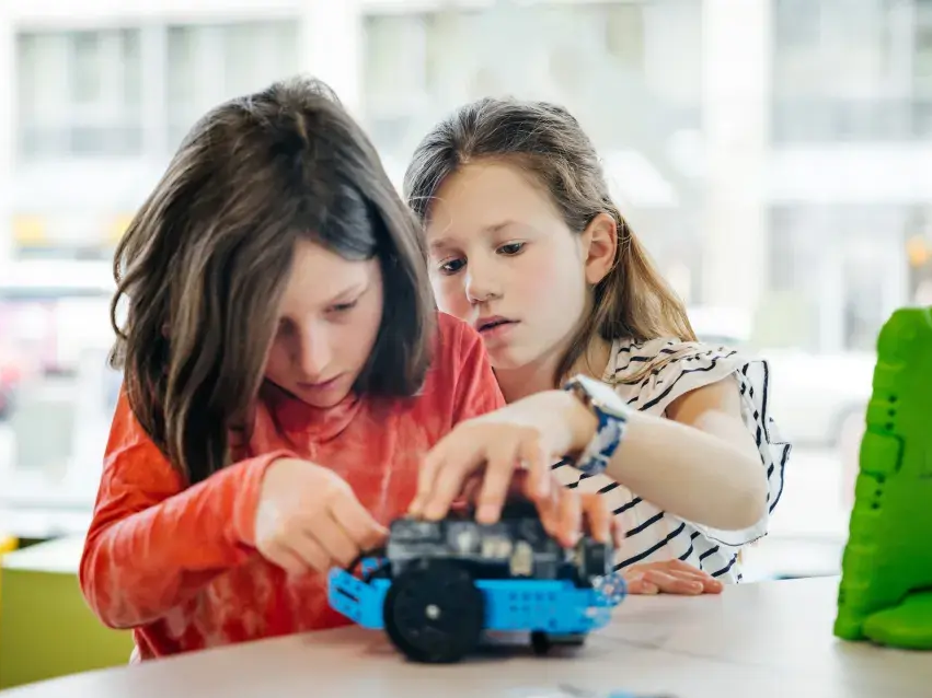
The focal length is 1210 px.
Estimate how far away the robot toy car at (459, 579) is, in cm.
85.8
